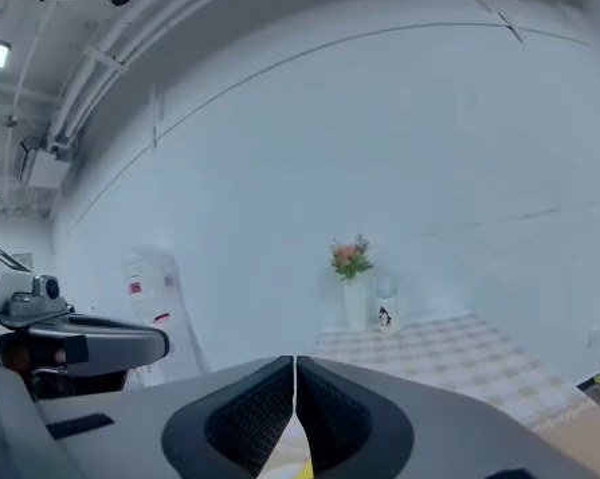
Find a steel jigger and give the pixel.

Not in frame.

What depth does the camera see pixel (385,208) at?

77 cm.

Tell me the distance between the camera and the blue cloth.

Not in the image.

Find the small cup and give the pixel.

(385,315)

